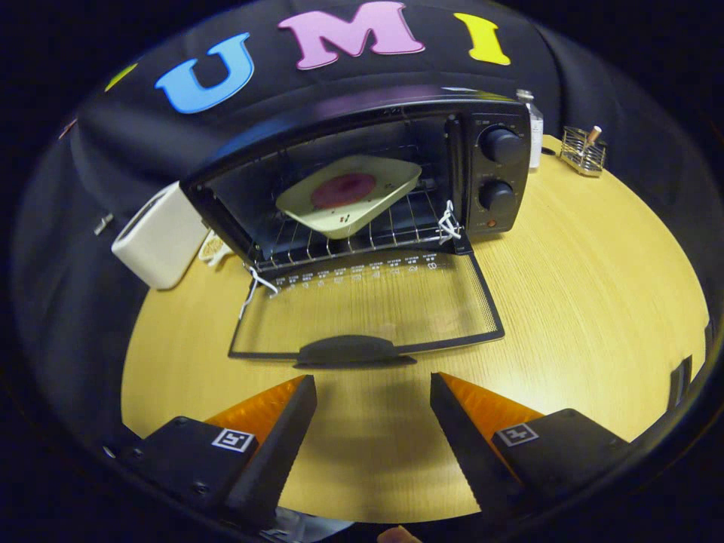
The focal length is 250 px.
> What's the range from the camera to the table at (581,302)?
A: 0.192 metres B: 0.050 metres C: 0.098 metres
A: 0.192 metres
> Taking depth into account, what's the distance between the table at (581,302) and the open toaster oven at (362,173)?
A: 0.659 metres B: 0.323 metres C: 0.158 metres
B: 0.323 metres
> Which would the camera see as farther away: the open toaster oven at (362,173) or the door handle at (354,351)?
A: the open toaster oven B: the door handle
A: the open toaster oven
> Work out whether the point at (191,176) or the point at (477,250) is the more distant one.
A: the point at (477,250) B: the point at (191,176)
A: the point at (477,250)
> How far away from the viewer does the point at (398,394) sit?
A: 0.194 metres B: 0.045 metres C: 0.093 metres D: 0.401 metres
A: 0.194 metres
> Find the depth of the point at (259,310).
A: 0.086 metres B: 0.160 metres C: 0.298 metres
C: 0.298 metres
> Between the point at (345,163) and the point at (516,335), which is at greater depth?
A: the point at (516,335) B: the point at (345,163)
B: the point at (345,163)
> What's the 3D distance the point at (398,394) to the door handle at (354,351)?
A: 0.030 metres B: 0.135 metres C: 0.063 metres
C: 0.063 metres
